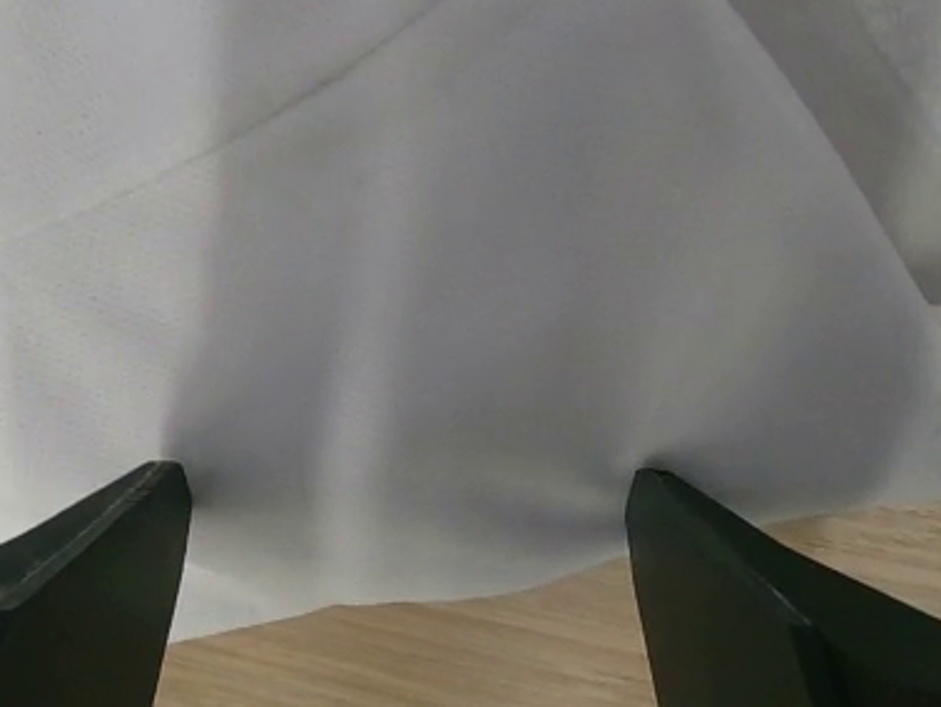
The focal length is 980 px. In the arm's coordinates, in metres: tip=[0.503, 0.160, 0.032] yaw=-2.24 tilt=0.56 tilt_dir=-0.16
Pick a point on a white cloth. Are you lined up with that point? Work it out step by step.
White cloth: at (285, 133)
Spot straight below the gripper: (409, 472)
Offset right in the image: about -0.018 m
Offset up in the image: about 0.051 m
Image right, in the arm's axes = (cos(yaw), sin(yaw)) = (cos(-2.24), sin(-2.24)) = (-0.620, -0.784)
Image up, in the arm's axes = (-sin(yaw), cos(yaw)) = (0.784, -0.620)
Move = offset right * image right + offset up * image up = -0.018 * (-0.620, -0.784) + 0.051 * (0.784, -0.620) = (0.051, -0.018) m
Target = tip + move = (0.503, 0.160) + (0.051, -0.018) = (0.554, 0.142) m
Length of the move = sqrt(0.051^2 + (-0.018)^2) = 0.054 m
Lined up (within 0.02 m)? 0.054 >= 0.02, so no
